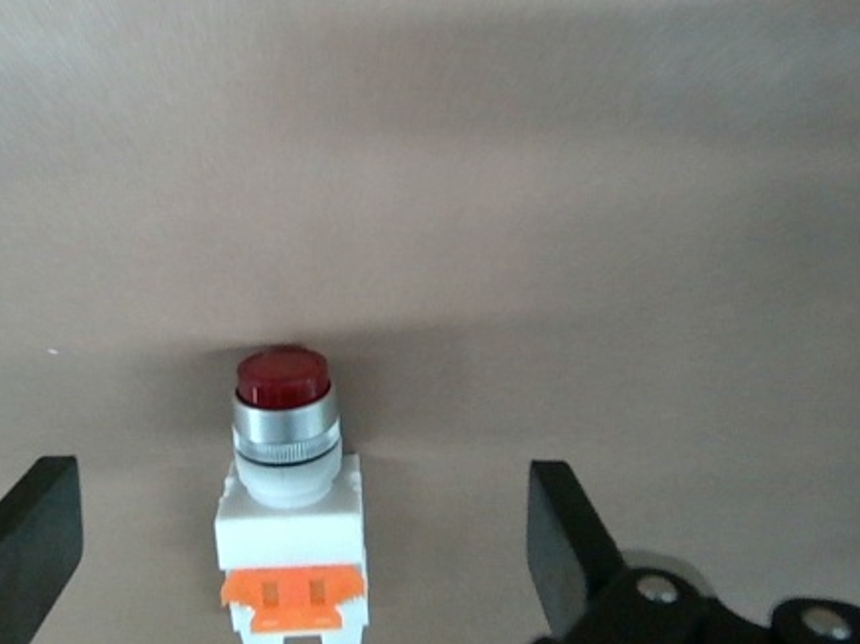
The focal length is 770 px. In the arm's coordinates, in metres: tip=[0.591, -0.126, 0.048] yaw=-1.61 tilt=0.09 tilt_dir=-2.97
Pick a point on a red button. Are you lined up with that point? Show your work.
Red button: pixel (289, 492)
Going straight down, the gripper lands at: (308, 455)
Gap right in the picture ~ -0.005 m
Gap up in the picture ~ -0.010 m
Picture right, in the arm's axes = (cos(yaw), sin(yaw)) = (cos(-1.61), sin(-1.61)) = (-0.039, -0.999)
Picture up, in the arm's axes = (-sin(yaw), cos(yaw)) = (0.999, -0.039)
Move = gap right * picture right + gap up * picture up = -0.005 * (-0.039, -0.999) + (-0.010) * (0.999, -0.039) = (-0.010, 0.005) m
Target = tip + move = (0.591, -0.126) + (-0.010, 0.005) = (0.581, -0.121) m
Length of the move = sqrt((-0.010)**2 + 0.005**2) = 0.011 m
Lined up (within 0.02 m)? 0.011 < 0.02, so yes
